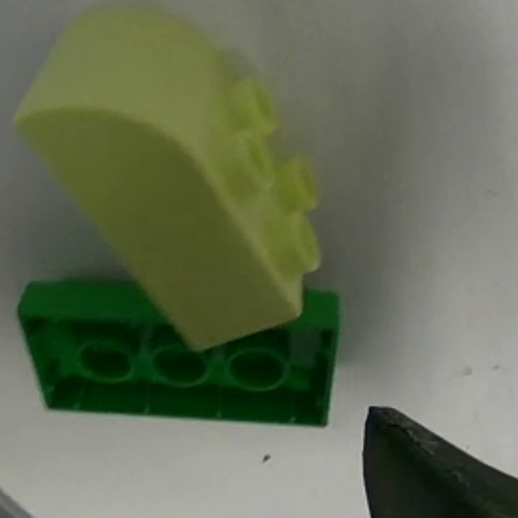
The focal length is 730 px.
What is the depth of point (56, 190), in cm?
14.0
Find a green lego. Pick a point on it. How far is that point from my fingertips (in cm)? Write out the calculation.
Where the fingertips would meet: pixel (157, 421), depth: about 14.9 cm
Green lego: pixel (105, 349), depth: about 15.8 cm
Ahead = object depth - fingertip depth = 15.8 - 14.9 = 0.9 cm
Right of the fingertips: about -1.2 cm
Down from the fingertips: about -1.4 cm
Distance = sqrt(ahead^2 + right^2 + down^2) = sqrt(0.9^2 + (-1.2)^2 + (-1.4)^2) = 2.1 cm
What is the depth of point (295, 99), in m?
0.12
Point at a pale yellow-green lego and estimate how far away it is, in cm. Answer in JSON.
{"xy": [136, 112], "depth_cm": 9.3}
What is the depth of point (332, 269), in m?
0.14
